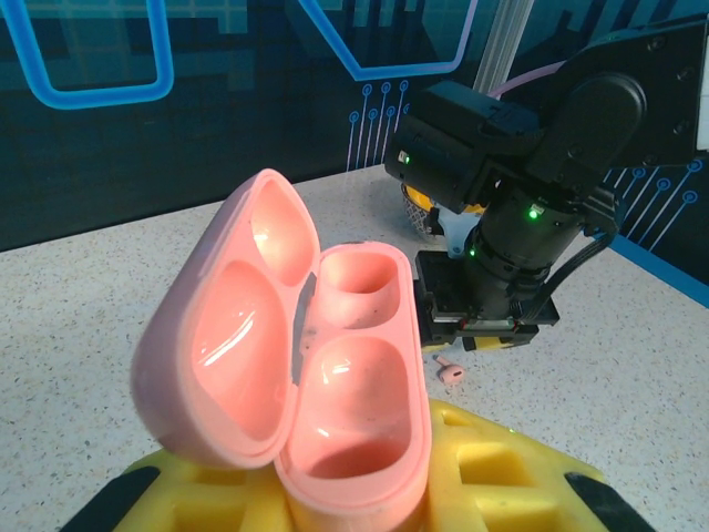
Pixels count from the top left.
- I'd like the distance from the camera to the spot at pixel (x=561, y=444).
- Roughly 37.4 cm.
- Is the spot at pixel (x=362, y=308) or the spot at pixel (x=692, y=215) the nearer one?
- The spot at pixel (x=362, y=308).
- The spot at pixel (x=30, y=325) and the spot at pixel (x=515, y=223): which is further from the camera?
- The spot at pixel (x=30, y=325).
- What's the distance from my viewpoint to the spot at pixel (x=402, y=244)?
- Roughly 56.7 cm.
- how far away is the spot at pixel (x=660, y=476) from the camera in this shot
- Roughly 36.3 cm.
